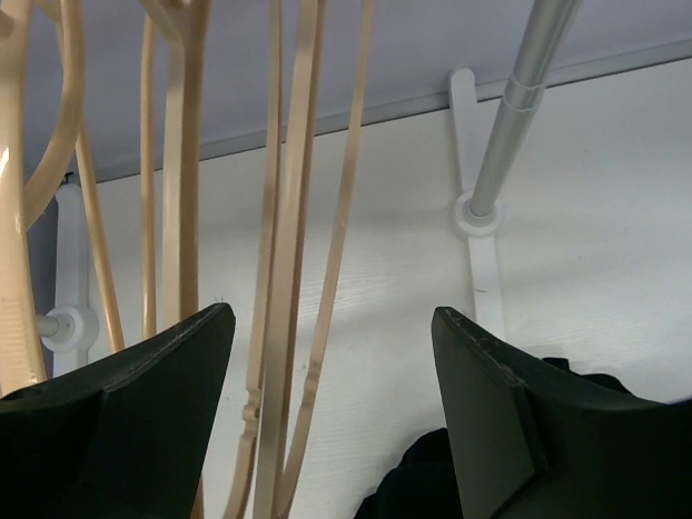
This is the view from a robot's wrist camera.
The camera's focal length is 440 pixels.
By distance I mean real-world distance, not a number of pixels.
- need distance pixel (388, 198) to pixel (408, 298)
- About 12.5 centimeters.
- Find the distance between pixel (422, 152) and the camera.
- Maybe 54.0 centimeters.
- distance from pixel (243, 371) to pixel (140, 137)?
- About 33.0 centimeters apart.
